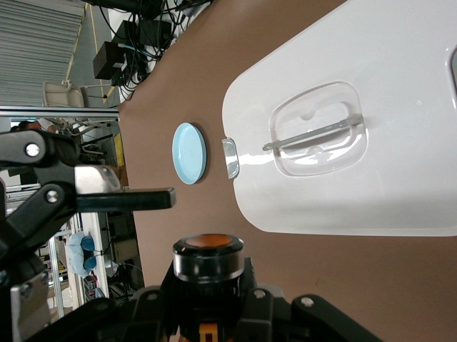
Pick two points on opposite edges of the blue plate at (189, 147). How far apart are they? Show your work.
Actual size ≈ 18.5 cm
Opposite edges: (189, 123), (189, 184)
Size in the image = 184 - 123 = 61 px
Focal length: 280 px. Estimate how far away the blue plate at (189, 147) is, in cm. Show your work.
Depth = focal length · actual size / size in the image = 280 · 18.5 / 61 = 84.9 cm
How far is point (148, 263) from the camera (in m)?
1.265
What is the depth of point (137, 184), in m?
1.275
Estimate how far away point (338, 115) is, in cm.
29.7
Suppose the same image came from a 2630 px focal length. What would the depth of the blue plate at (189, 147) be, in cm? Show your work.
Depth = focal length · actual size / size in the image = 2630 · 18.5 / 61 = 797.6 cm
